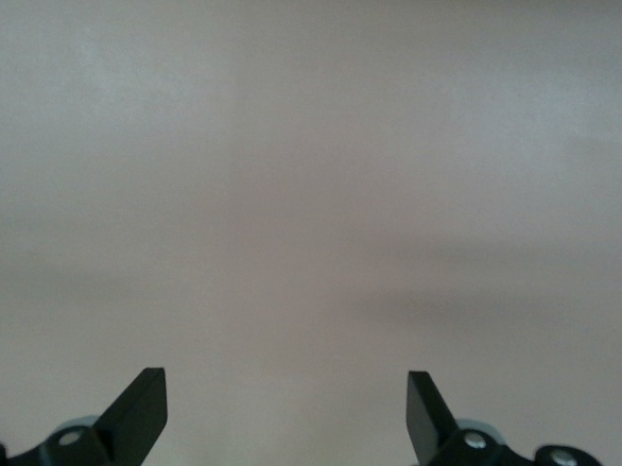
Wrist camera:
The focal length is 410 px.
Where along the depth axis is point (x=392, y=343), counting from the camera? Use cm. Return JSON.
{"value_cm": 62.6}
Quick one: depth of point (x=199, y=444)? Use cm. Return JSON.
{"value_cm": 65.4}
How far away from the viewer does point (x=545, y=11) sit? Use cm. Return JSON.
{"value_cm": 52.9}
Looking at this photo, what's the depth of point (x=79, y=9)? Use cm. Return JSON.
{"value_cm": 51.3}
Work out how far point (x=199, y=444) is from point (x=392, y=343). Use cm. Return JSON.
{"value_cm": 34.6}
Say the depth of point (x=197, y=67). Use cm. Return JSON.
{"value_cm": 53.2}
